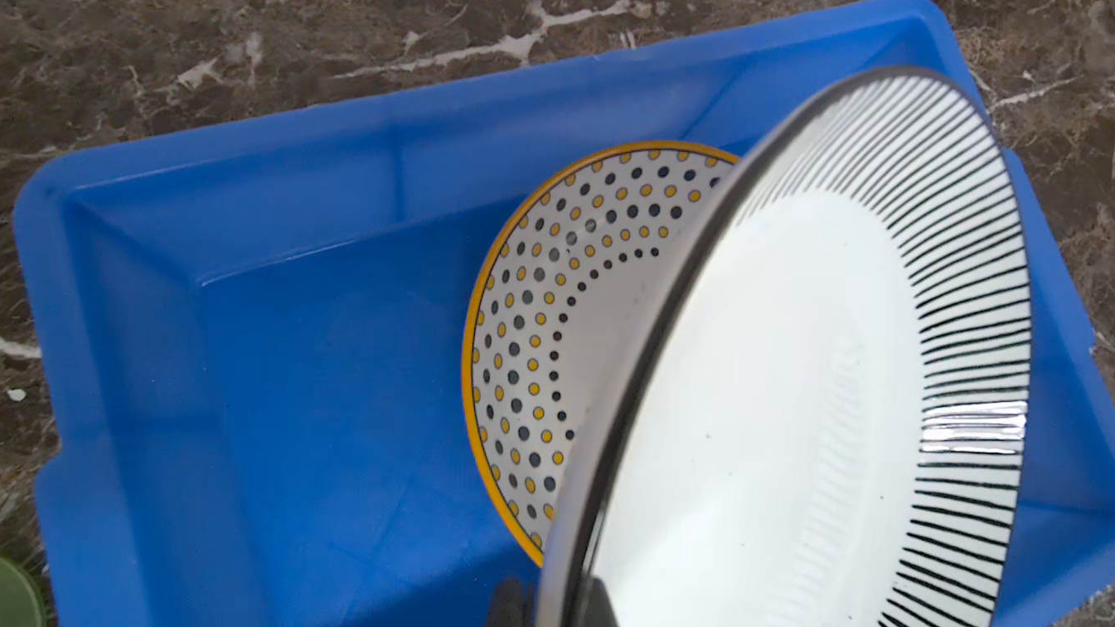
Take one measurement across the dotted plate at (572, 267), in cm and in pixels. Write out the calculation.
Physical size ≈ 15.9 cm
Opposite edges: (481, 476), (643, 142)
Size in pixels = sqrt((643 - 481)^2 + (476 - 142)^2) = 371 px
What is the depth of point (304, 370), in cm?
24.8
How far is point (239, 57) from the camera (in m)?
0.274
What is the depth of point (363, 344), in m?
0.256
